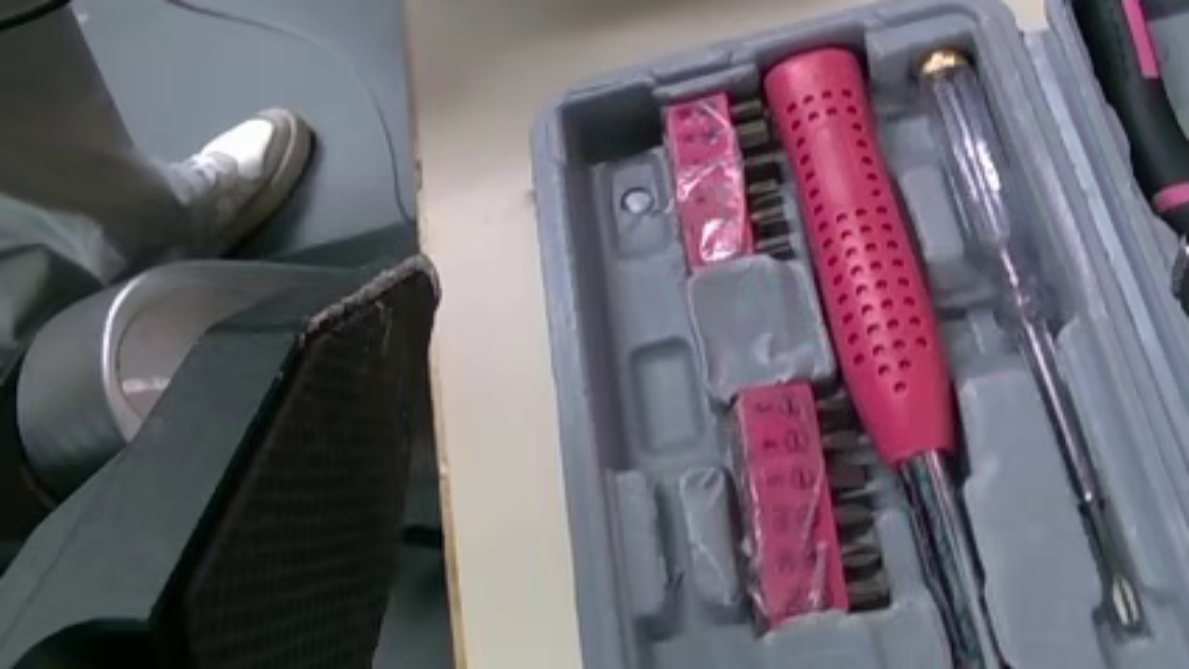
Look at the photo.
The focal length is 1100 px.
When the white shoe is pulled away from the pink perforated handle, which side of the white shoe goes first, right or left?
=> Left
Does dragging the pink perforated handle rightward take it away from the middle of the image?
=> Yes
If the left half of the photo were blacked out, could you still see the white shoe?
=> No
Would the white shoe need a longer hook than the pink perforated handle to pull it in to the camera?
=> Yes
